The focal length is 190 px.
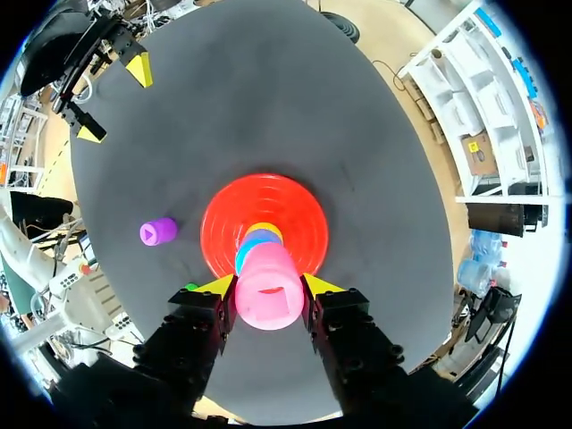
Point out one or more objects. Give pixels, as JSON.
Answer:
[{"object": "pink cylinder", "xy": [265, 295]}]

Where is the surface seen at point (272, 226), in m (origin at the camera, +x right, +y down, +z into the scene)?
(-0.004, 0.021, 0.222)

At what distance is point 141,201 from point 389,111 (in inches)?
17.16

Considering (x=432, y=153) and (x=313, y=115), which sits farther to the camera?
(x=432, y=153)

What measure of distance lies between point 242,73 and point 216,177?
174 millimetres

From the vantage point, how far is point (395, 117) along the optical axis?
0.246 meters

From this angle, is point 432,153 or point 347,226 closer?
point 347,226

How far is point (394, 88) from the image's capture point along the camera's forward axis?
942 mm

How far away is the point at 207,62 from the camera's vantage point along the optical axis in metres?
0.239

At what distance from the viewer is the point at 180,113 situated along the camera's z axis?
0.244 meters

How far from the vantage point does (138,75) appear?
0.362ft

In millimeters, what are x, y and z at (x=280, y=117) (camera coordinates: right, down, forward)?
(7, -130, 247)

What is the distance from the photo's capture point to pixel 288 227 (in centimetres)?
23.2

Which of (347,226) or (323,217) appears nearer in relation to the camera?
(323,217)

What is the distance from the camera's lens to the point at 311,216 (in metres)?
0.232

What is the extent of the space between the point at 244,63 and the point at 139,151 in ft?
0.745

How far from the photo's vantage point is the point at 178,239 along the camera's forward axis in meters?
0.253

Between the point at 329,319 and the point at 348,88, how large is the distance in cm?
31.4
